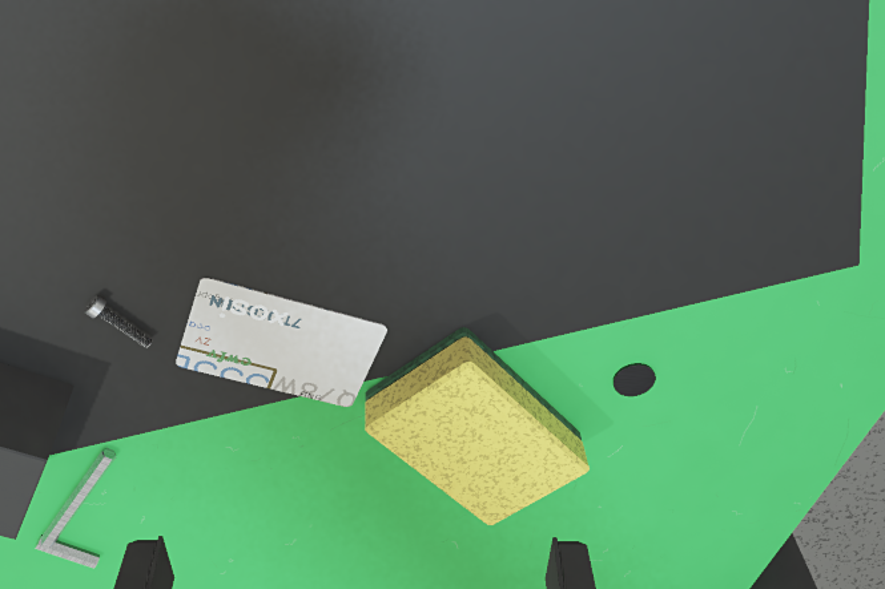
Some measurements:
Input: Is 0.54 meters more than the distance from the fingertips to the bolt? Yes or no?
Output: yes
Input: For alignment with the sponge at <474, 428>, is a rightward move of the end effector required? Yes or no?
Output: yes
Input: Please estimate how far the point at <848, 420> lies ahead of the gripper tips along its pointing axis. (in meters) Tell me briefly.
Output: The point at <848, 420>: 0.236 meters.
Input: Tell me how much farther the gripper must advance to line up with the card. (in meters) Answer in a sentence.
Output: I'd say 0.226 meters.
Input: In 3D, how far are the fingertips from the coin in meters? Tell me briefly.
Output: 0.323 meters.
